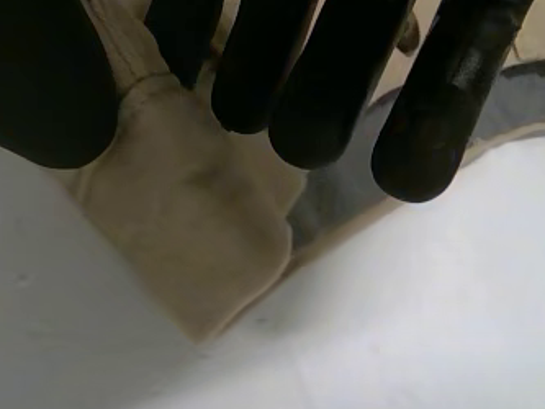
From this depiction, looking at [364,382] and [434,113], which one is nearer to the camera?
[434,113]

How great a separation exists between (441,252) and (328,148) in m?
0.085

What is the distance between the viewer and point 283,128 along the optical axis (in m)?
0.126

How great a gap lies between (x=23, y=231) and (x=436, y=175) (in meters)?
0.077

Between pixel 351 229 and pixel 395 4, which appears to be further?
pixel 351 229

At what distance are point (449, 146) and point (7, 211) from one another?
0.270 feet

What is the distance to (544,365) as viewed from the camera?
0.663ft

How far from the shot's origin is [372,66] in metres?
0.127

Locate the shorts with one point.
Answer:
[182,206]

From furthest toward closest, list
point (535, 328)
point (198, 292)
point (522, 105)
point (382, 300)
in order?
point (522, 105)
point (535, 328)
point (382, 300)
point (198, 292)

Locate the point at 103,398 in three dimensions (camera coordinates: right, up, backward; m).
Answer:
(-0.030, -0.034, -0.113)

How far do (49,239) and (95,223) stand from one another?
1.1 centimetres

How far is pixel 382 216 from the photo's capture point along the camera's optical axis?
188 millimetres

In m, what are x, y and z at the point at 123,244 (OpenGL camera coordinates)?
(-0.031, -0.008, -0.131)

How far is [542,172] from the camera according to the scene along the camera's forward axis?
0.269 m

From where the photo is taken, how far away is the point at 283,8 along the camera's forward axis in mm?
133

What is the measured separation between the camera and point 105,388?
11.4cm

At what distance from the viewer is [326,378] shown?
0.147m
